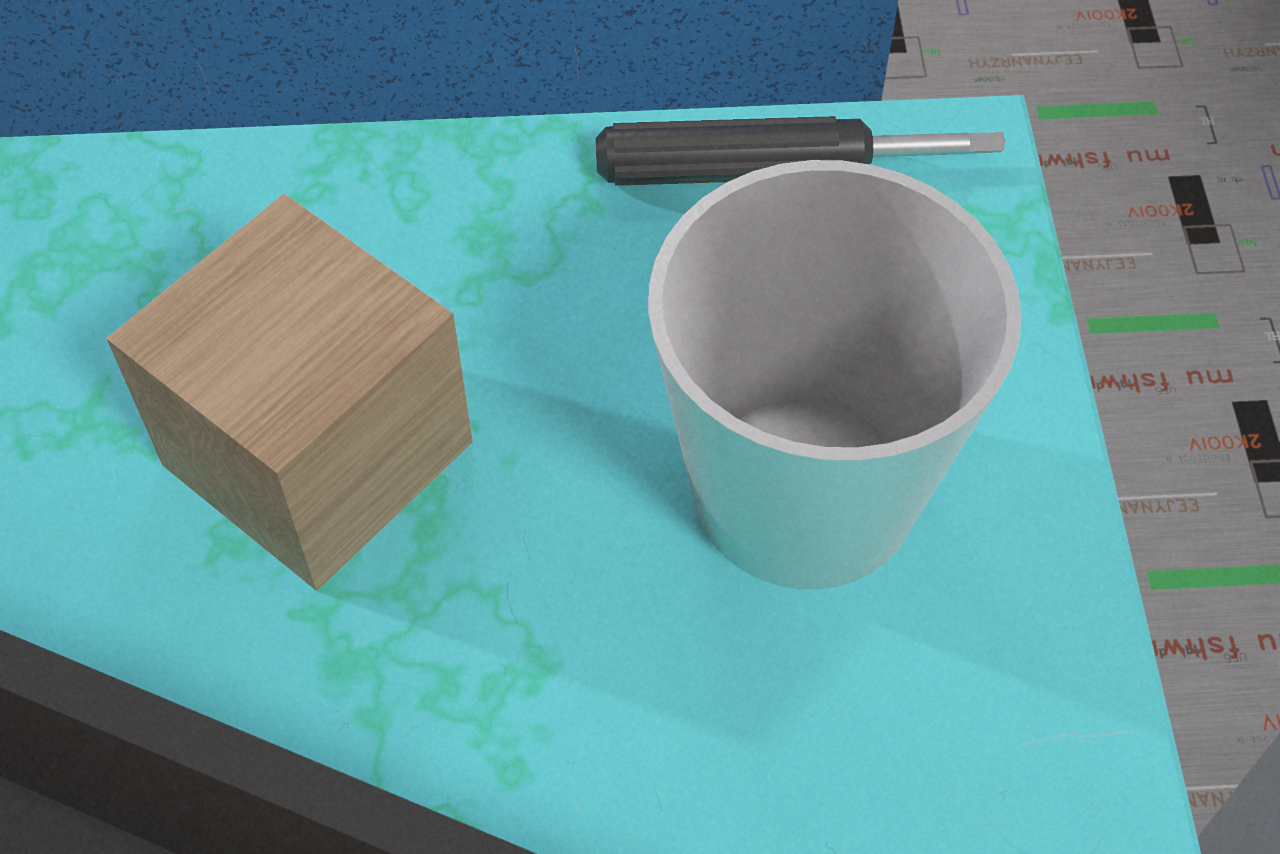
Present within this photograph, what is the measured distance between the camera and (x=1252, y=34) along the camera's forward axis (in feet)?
5.862

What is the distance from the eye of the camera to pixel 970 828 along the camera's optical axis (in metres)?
0.396

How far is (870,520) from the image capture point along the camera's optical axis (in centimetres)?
38.9

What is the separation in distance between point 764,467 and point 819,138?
14.9 cm

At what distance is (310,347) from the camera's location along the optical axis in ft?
1.309

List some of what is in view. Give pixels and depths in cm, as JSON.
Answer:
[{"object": "screwdriver", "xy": [757, 147], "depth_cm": 48.5}]

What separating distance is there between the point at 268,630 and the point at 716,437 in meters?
0.127

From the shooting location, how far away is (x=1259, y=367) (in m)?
1.567

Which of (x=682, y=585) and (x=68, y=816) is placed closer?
(x=68, y=816)

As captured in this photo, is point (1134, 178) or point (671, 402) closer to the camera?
point (671, 402)

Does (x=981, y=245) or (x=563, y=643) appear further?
(x=563, y=643)

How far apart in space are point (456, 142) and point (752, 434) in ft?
0.610

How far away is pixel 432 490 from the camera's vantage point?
444mm

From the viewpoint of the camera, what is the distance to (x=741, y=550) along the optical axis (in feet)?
1.374

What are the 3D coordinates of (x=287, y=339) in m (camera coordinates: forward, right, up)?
(0.400, -0.080, 0.020)

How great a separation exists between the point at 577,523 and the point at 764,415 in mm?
56

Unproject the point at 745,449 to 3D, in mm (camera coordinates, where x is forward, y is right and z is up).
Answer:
(363, 22, -5)

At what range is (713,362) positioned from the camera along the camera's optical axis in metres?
0.426
